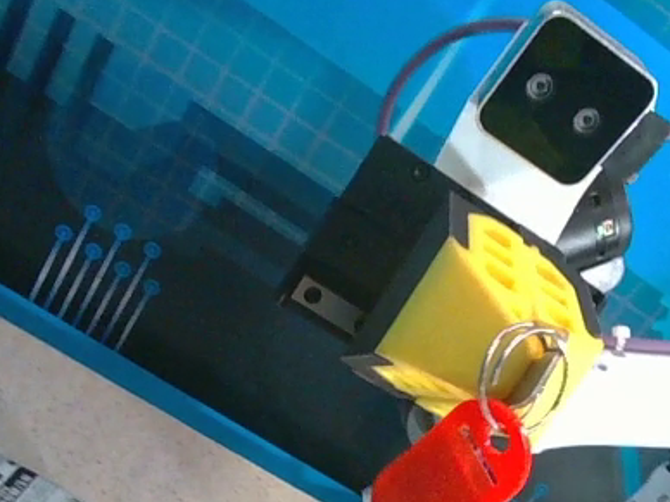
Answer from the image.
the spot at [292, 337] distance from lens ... 76.9 cm.
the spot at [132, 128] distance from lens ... 73.0 cm.
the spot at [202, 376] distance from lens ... 79.8 cm.
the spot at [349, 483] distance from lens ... 81.1 cm.
